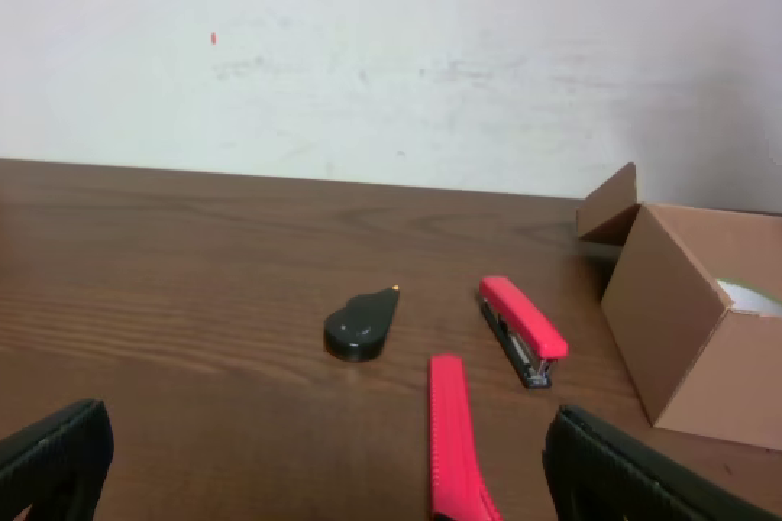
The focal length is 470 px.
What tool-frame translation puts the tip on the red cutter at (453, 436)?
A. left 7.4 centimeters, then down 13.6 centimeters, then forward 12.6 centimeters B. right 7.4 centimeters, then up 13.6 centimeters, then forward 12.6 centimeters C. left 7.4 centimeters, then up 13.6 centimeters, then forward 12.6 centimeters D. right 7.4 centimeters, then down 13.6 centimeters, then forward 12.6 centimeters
D

